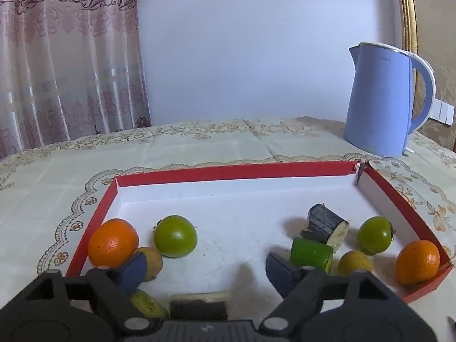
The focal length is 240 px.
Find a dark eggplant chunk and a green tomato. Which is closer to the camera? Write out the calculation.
Dark eggplant chunk: at (199, 307), depth ≈ 12.3 cm
Green tomato: at (175, 236), depth ≈ 18.5 cm
Compare the depths: 12.3 < 18.5
Closer: dark eggplant chunk
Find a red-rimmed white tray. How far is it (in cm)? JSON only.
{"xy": [229, 171], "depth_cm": 26.7}
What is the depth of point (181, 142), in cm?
43.6
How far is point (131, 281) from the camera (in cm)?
11.8
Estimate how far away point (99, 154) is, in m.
0.421
